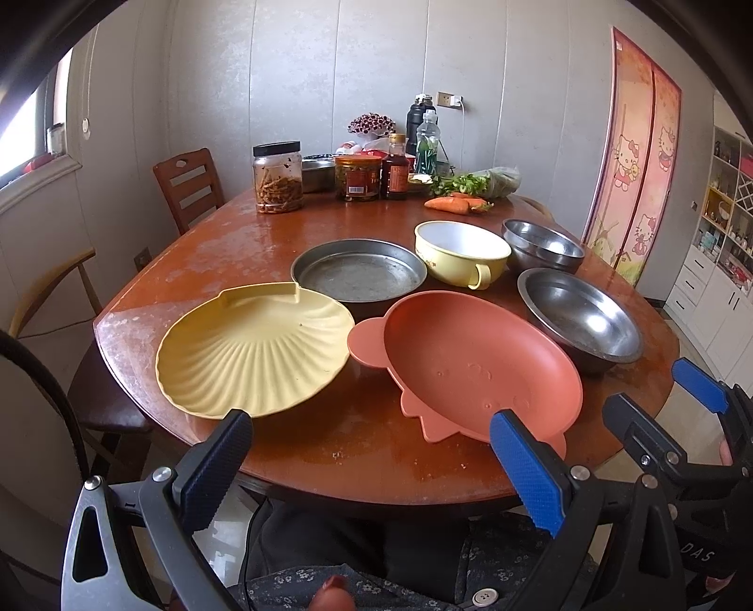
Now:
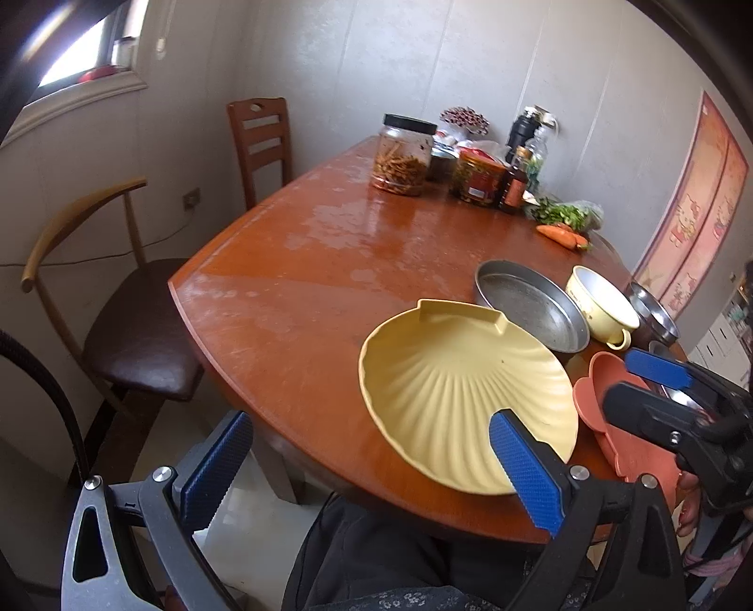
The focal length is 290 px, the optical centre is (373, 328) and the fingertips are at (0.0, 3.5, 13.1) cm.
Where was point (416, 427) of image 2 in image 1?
[206, 394]
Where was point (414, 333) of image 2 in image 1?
[216, 319]
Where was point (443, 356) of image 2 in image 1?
[242, 332]
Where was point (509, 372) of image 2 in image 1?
[304, 333]
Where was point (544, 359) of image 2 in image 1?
[336, 313]
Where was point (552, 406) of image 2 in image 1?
[335, 353]
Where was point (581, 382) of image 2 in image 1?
[366, 323]
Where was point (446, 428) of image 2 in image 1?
[233, 387]
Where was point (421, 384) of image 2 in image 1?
[217, 360]
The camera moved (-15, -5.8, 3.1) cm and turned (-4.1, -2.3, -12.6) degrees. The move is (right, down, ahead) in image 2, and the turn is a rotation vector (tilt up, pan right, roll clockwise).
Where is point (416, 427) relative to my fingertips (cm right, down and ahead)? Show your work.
In image 1: (206, 394)
Lens distortion: too large to triangulate
Depth by eye ≈ 15.8 cm
Right of the camera ≈ 2.4 cm
Down from the camera ≈ 5.7 cm
From the fingertips = (right, down, depth) - fingertips = (2.4, 5.7, 15.8) - (0.0, 3.5, 13.1) = (2.4, 2.2, 2.7) cm
Between the fingers? no
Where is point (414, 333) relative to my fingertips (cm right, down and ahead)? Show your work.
In image 1: (216, 319)
Lens distortion: too large to triangulate
Depth by eye ≈ 20.2 cm
Right of the camera = (x - centre x) × depth / focal length = (414 - 373) × 20.2 / 290 = 2.9 cm
Down from the camera = (y - centre y) × depth / focal length = (333 - 328) × 20.2 / 290 = 0.3 cm
From the fingertips = (right, down, depth) - fingertips = (2.9, 0.3, 20.2) - (0.0, 3.5, 13.1) = (2.9, -3.2, 7.1) cm
Between the fingers? no
